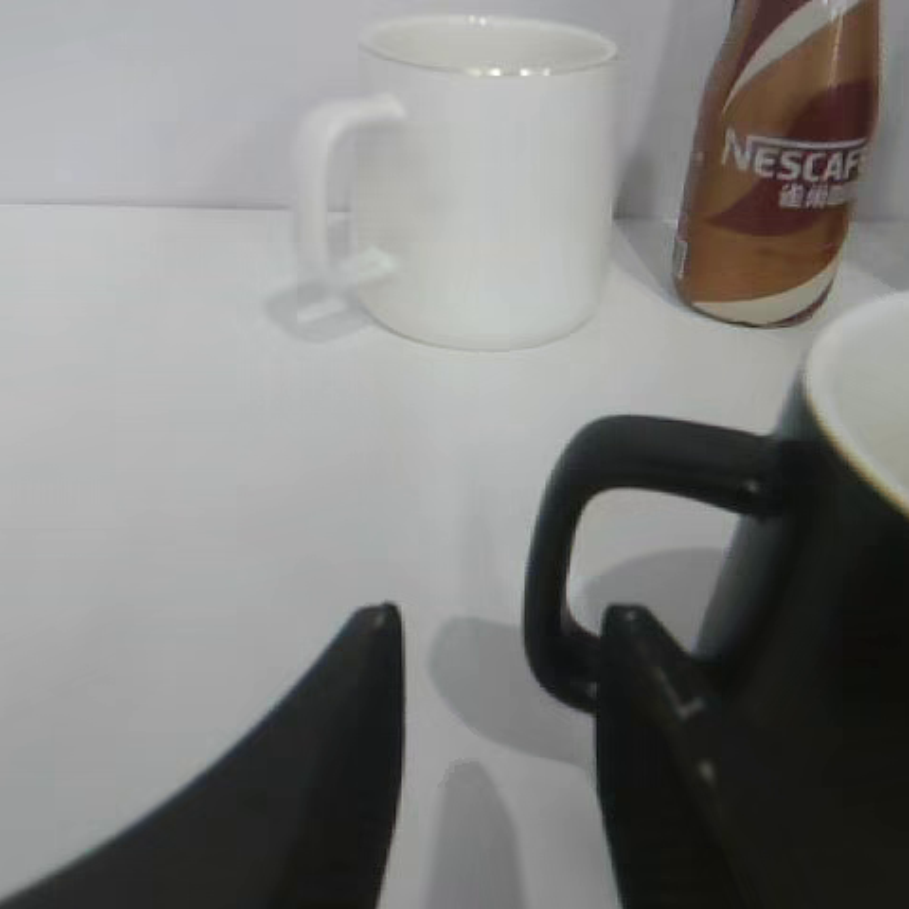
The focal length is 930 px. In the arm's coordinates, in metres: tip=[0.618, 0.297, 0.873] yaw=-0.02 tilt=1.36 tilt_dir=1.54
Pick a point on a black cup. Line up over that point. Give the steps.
Black cup: at (885, 677)
Going straight down, the gripper lands at: (470, 892)
Offset right in the image ≈ 0.041 m
Offset up in the image ≈ -0.011 m (measured parallel to the ground, though from here the point appears above the landing spot)
Image right, in the arm's axes = (cos(yaw), sin(yaw)) = (cos(-0.02), sin(-0.02)) = (1.000, -0.020)
Image up, in the arm's axes = (-sin(yaw), cos(yaw)) = (0.020, 1.000)
Move = offset right · image right + offset up · image up = 0.041 · (1.000, -0.020) + (-0.011) · (0.020, 1.000) = (0.041, -0.012) m
Goal = tip + move = (0.618, 0.297) + (0.041, -0.012) = (0.659, 0.285) m
Length of the move = √(0.041² + (-0.012)²) = 0.043 m
Lined up to begin with (within 0.02 m)? 0.043 ≥ 0.02, so no
